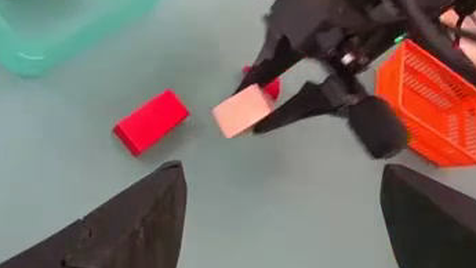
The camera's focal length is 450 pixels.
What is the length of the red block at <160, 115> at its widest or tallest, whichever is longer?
approximately 6.0cm

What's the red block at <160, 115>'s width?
approximately 3.0cm

